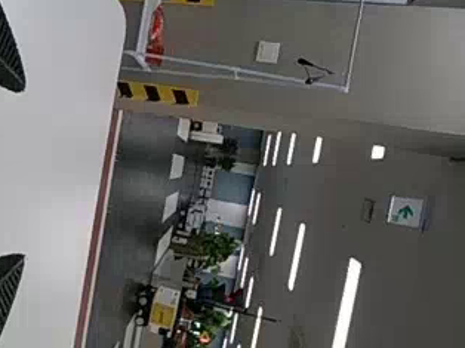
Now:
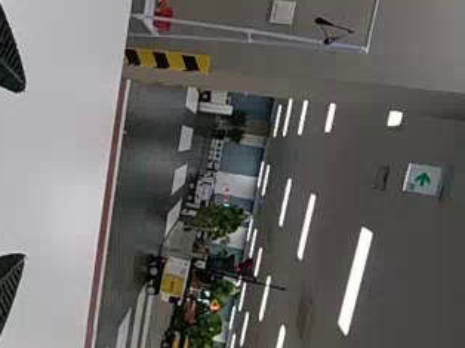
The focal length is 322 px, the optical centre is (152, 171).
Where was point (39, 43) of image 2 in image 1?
[33, 99]
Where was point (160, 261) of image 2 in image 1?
[150, 290]
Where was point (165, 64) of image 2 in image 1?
[155, 97]
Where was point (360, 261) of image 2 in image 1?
[350, 292]
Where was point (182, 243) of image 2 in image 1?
[173, 272]
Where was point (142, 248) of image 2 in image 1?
[132, 276]
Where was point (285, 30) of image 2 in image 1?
[269, 69]
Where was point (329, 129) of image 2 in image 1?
[317, 160]
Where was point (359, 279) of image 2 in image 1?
[349, 311]
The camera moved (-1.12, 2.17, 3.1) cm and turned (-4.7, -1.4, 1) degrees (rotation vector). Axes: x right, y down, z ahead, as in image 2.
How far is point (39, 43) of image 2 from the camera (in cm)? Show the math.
Same point in image 1: (33, 99)
Lens distortion: small
Corrected for the turn = (33, 99) rotated by (4.7, 1.4, -1) degrees = (38, 74)
Parallax in y = 74 − 43 = 31 px
Pixels from centre = 74 − 171 = -97 px
Depth = (focal length × move down − pixels from centre × move ahead) / parallax = (322 × 2.17 − (-97) × 3.1) / 31 = (698.74 − (-300.7)) / 31 = 999.44 / 31 = 32.2 cm
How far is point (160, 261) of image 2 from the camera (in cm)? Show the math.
Same point in image 1: (150, 290)
Lens distortion: small
Corrected for the turn = (150, 290) rotated by (4.7, 1.4, -1) degrees = (160, 261)
Parallax in x = 160 − 160 = 0 px, too small to triangulate
Depth ≈ 583.2 cm
